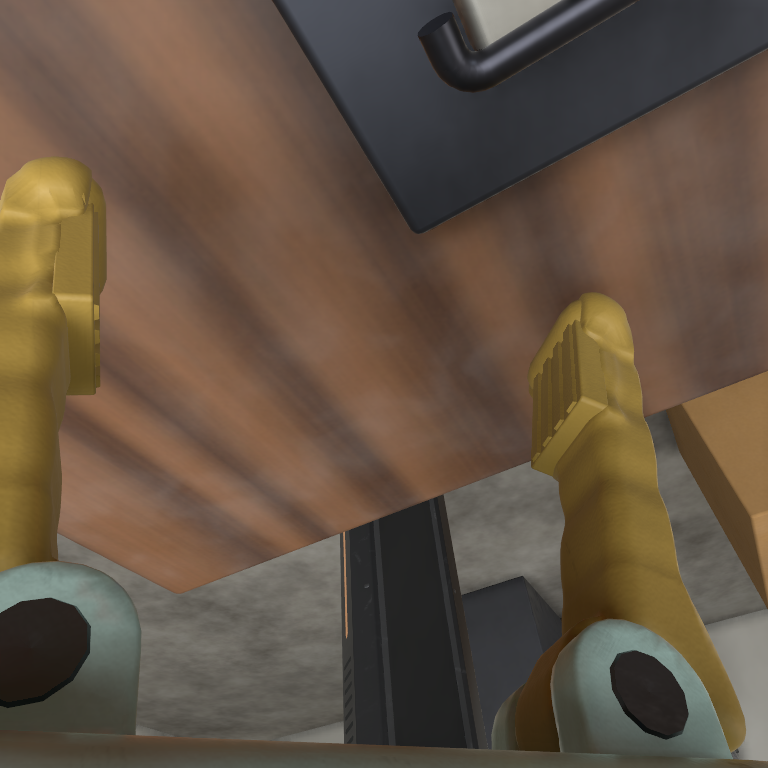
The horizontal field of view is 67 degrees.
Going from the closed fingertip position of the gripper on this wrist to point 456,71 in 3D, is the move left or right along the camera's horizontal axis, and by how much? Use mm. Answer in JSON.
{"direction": "right", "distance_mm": 20}

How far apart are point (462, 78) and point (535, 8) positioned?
14 mm

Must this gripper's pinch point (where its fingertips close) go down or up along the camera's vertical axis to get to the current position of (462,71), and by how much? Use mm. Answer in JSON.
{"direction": "up", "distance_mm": 27}

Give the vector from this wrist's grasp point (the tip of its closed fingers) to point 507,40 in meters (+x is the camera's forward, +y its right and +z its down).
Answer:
(-0.043, 0.028, -0.031)

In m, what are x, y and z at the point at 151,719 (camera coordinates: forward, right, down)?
(2.556, -1.027, 1.482)

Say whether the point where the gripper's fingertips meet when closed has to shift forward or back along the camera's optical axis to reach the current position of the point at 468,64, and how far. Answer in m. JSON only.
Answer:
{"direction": "back", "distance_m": 0.042}

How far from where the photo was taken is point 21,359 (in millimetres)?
78

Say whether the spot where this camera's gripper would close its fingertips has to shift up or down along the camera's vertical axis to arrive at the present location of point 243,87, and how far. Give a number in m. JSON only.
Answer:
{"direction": "up", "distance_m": 0.049}

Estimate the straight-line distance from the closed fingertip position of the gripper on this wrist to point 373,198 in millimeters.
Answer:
41

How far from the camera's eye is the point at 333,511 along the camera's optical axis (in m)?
0.268

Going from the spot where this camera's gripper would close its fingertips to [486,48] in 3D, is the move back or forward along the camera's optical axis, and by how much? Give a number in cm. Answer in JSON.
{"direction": "back", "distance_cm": 4.1}

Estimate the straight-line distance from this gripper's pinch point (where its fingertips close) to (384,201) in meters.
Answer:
0.042

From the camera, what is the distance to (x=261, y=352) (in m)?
0.198

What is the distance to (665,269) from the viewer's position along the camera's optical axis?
186mm

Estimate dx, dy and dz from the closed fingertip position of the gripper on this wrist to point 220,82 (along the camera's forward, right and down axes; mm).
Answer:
(5, -30, -50)

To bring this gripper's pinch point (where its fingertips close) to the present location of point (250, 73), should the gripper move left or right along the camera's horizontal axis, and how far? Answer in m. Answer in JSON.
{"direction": "left", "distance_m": 0.023}

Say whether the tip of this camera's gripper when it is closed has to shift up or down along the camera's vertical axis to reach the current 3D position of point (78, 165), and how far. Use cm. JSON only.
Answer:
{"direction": "up", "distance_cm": 1.7}

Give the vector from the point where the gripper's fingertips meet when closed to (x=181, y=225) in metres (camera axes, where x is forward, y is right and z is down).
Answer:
(0.030, -0.048, -0.022)

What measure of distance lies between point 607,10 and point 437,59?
1.03 inches
